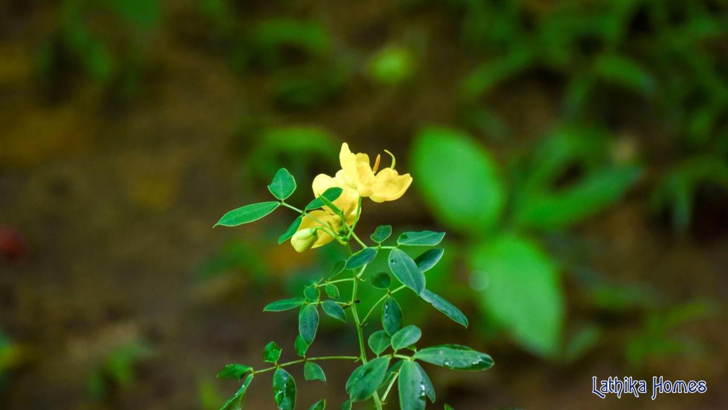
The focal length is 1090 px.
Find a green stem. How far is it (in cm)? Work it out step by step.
Position in the image: (360, 332)
Edges: (355, 274), (377, 409)
Apparent span = √((377 - 355)² + (409 - 274)²) = 137 px
Physical span ≈ 7.2 cm
Depth = focal length × physical span / apparent span = 1090 × 7.2 / 137 = 57.3 cm
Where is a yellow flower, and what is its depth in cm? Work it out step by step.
Position in the image: (326, 213)
Edges: (302, 251), (345, 183)
Apparent span = √((345 - 302)² + (251 - 183)²) = 80 px
Physical span ≈ 4.4 cm
Depth = focal length × physical span / apparent span = 1090 × 4.4 / 80 = 60.0 cm
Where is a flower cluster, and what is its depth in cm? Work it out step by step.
Position in the image: (350, 196)
Edges: (292, 244), (394, 157)
Apparent span = √((394 - 292)² + (244 - 157)²) = 134 px
Physical span ≈ 7.2 cm
Depth = focal length × physical span / apparent span = 1090 × 7.2 / 134 = 58.6 cm
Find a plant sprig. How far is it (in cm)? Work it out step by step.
Position in the image: (392, 317)
Edges: (270, 184), (425, 402)
Apparent span = √((425 - 270)² + (402 - 184)²) = 267 px
Physical span ≈ 14.2 cm
Depth = focal length × physical span / apparent span = 1090 × 14.2 / 267 = 58.0 cm
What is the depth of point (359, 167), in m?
0.582
